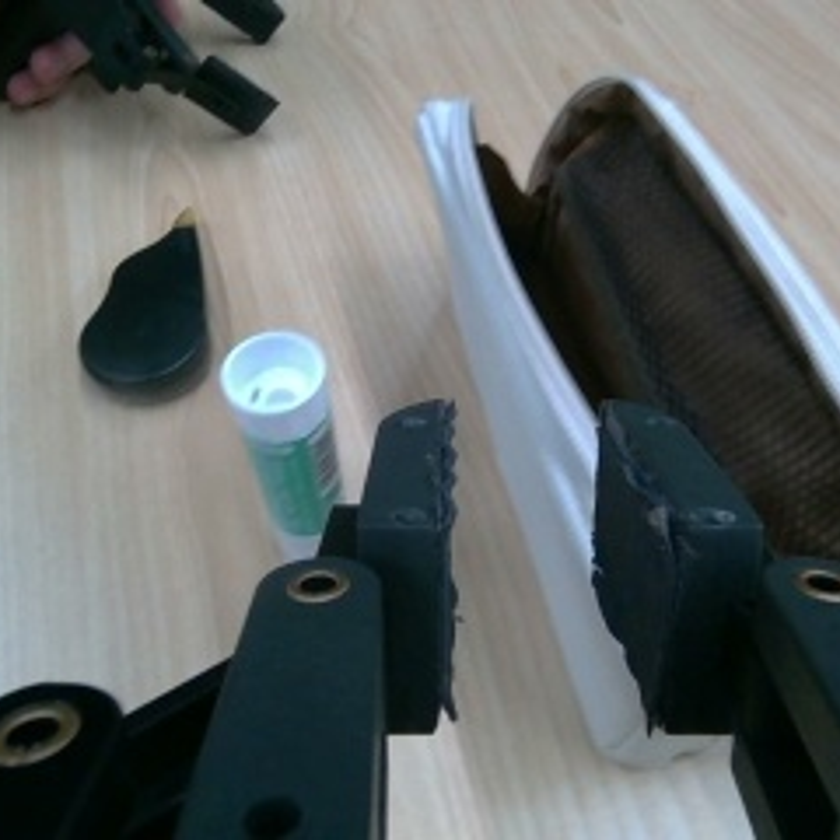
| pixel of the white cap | (274, 376) |
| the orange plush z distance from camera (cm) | not in frame |
